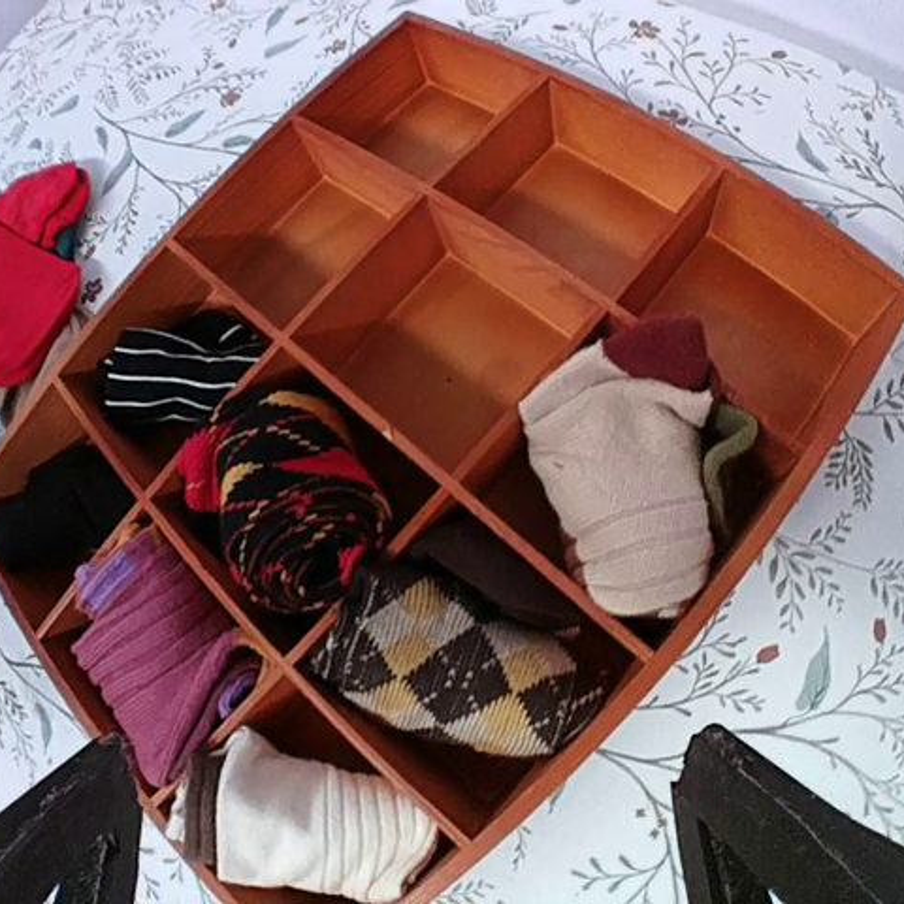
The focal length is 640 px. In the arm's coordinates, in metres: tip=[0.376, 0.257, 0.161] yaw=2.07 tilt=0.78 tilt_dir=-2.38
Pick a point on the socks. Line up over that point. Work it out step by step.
Socks: at (614, 481)
Where the gripper would land: (489, 710)
Offset right in the image ~ 0.043 m
Offset up in the image ~ 0.068 m
Image right, in the arm's axes = (cos(yaw), sin(yaw)) = (cos(2.07), sin(2.07)) = (-0.479, 0.878)
Image up, in the arm's axes = (-sin(yaw), cos(yaw)) = (-0.878, -0.479)
Move = offset right * image right + offset up * image up = 0.043 * (-0.479, 0.878) + 0.068 * (-0.878, -0.479) = (-0.080, 0.005) m
New position = tip + move = (0.376, 0.257) + (-0.080, 0.005) = (0.296, 0.262) m
Length of the move = sqrt((-0.080)**2 + 0.005**2) = 0.080 m
Lined up already (within 0.02 m)? 0.080 >= 0.02, so no
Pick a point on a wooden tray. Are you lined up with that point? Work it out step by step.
Wooden tray: at (756, 515)
Where the gripper would land: (489, 710)
Offset right in the image ~ 0.091 m
Offset up in the image ~ 0.055 m
Image right, in the arm's axes = (cos(yaw), sin(yaw)) = (cos(2.07), sin(2.07)) = (-0.479, 0.878)
Image up, in the arm's axes = (-sin(yaw), cos(yaw)) = (-0.878, -0.479)
Move = offset right * image right + offset up * image up = 0.091 * (-0.479, 0.878) + 0.055 * (-0.878, -0.479) = (-0.092, 0.054) m
New position = tip + move = (0.376, 0.257) + (-0.092, 0.054) = (0.284, 0.311) m
Length of the move = sqrt((-0.092)**2 + 0.054**2) = 0.107 m
Lined up (within 0.02 m)? 0.107 >= 0.02, so no
